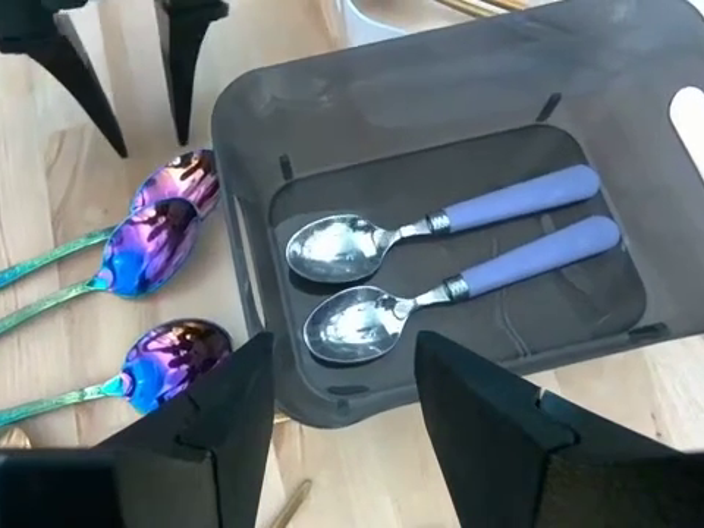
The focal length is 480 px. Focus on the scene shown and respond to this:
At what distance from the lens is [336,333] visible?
0.710 ft

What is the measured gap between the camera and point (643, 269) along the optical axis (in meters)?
0.243

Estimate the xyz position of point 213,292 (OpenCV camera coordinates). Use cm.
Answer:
(-7.2, 1.5, 24.1)

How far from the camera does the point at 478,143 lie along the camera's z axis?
10.70 inches

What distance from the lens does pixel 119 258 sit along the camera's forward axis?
226 millimetres

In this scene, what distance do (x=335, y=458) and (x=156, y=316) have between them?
11.3 centimetres

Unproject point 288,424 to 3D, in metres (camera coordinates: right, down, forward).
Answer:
(-0.031, 0.076, 0.223)

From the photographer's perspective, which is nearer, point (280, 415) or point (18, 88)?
point (280, 415)

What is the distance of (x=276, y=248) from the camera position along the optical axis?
24.6 cm

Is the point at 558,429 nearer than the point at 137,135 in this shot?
Yes

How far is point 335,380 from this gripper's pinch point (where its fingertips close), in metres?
0.122

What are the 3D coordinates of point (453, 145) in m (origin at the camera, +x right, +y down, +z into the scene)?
(0.056, -0.065, 0.270)

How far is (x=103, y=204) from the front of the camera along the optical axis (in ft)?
0.833

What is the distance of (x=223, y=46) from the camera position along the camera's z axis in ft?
0.955

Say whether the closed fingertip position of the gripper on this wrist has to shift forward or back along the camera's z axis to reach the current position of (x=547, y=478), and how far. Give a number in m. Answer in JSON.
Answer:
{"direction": "back", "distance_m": 0.047}

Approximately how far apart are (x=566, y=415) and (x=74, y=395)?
22.7 centimetres

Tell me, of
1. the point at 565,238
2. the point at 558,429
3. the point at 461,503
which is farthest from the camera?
the point at 565,238

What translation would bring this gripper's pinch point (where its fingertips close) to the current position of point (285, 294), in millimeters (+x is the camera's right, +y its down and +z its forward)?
(-33, -4, 124)

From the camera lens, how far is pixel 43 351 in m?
0.227

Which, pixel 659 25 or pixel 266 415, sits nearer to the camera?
pixel 266 415

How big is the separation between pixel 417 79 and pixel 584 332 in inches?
5.69

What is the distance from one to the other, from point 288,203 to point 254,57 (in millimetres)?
103

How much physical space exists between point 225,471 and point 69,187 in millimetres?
253

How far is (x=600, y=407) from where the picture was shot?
23.2 centimetres

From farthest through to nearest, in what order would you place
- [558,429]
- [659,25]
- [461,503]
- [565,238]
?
[565,238] > [659,25] > [461,503] > [558,429]

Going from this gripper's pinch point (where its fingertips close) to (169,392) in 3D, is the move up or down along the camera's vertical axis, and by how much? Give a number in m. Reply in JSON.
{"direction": "down", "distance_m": 0.039}
